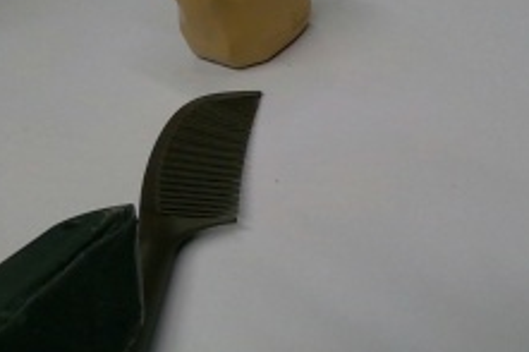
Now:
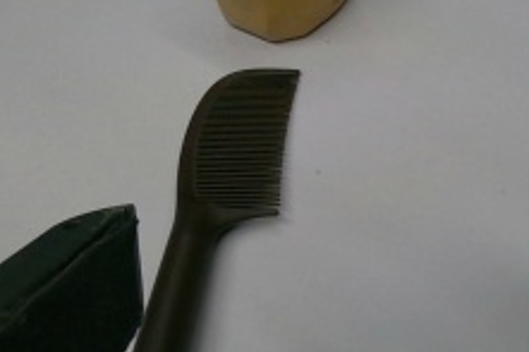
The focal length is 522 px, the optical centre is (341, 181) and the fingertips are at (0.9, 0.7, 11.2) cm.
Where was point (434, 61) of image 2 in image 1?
[390, 74]
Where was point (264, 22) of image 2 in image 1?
[226, 50]
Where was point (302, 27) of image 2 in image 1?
[264, 52]
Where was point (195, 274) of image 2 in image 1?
[155, 280]
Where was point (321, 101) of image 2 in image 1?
[283, 118]
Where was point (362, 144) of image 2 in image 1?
[320, 153]
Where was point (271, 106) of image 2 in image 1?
[234, 125]
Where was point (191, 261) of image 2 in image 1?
[151, 269]
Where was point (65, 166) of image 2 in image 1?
[37, 192]
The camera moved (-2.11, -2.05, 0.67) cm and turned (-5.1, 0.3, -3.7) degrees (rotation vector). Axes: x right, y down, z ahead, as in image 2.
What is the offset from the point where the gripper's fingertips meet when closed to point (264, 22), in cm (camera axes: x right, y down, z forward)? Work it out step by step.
Same point in image 1: (226, 50)
Lens distortion: small
Without the rotation = (226, 50) rotated by (5.1, -0.3, 3.7) degrees = (230, -8)
Parallax in x = 230 - 264 = -34 px
Pixels from centre = 230 - 341 = -111 px
Depth = (focal length * move right - pixels from centre * move ahead) / parallax = (522 * (-2.11) - (-111) * 0.67) / (-34) = (-1101.42 - (-74.37)) / (-34) = -1027.05 / (-34) = 30.2 cm
Right of the camera = (x - centre x) * depth / focal length = (264 - 341) * 30.2 / 522 = -4.5 cm
Down from the camera = (y - centre y) * depth / focal length = (22 - 181) * 30.2 / 522 = -9.2 cm
Offset = (right, down, depth) - fingertips = (-4.5, -9.2, 30.2) - (0.9, 0.7, 11.2) = (-5.4, -9.9, 19.0) cm
Would closing now pinch that exact spot? no
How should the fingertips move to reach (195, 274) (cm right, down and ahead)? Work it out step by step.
Same point in image 1: (155, 280)
Lens distortion: small
Without the rotation = (155, 280) rotated by (5.1, -0.3, 3.7) degrees = (150, 221)
Parallax in y = 221 - 274 = -53 px
Pixels from centre = 221 - 181 = 40 px
Depth = (focal length * move down - pixels from centre * move ahead) / parallax = (522 * (-2.05) - 40 * 0.67) / (-53) = (-1070.1 - 26.8) / (-53) = -1096.9 / (-53) = 20.7 cm
Right of the camera = (x - centre x) * depth / focal length = (195 - 341) * 20.7 / 522 = -5.8 cm
Down from the camera = (y - centre y) * depth / focal length = (274 - 181) * 20.7 / 522 = 3.7 cm
Offset = (right, down, depth) - fingertips = (-5.8, 3.7, 20.7) - (0.9, 0.7, 11.2) = (-6.7, 3.0, 9.5) cm
Would closing now pinch that exact spot? no
